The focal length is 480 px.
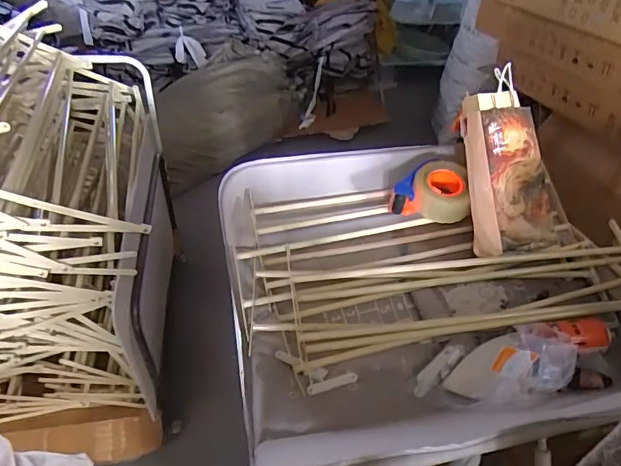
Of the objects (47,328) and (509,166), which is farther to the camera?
(47,328)

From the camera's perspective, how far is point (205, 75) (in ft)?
8.812

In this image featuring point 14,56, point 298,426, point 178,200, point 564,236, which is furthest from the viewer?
point 178,200

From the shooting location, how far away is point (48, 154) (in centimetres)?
166.3

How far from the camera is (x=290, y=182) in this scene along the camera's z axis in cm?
108.0

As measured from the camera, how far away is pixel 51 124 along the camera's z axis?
1.615m

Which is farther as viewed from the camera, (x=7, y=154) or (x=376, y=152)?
(x=7, y=154)

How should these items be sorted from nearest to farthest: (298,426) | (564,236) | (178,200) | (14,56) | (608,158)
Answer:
(298,426) < (564,236) < (608,158) < (14,56) < (178,200)

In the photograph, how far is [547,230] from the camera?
96.4 cm

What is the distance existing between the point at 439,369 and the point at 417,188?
0.382m

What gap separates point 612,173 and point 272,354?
1.032 metres

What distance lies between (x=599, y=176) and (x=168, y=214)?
1474mm

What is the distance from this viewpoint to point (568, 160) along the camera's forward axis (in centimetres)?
141.4

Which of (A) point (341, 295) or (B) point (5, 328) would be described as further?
(B) point (5, 328)

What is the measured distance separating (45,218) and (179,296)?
1.136 meters

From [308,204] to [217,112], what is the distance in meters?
1.706

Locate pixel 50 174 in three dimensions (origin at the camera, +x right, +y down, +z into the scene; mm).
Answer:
(-914, -206, 1686)

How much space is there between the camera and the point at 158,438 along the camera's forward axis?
57.03 inches

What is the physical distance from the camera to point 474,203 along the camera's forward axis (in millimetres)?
972

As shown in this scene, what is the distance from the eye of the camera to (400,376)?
84.0cm

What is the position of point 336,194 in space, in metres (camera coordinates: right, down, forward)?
(0.058, -0.087, 1.090)

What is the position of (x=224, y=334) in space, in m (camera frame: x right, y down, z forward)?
(-0.357, 0.422, 1.999)

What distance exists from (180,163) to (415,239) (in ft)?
5.748
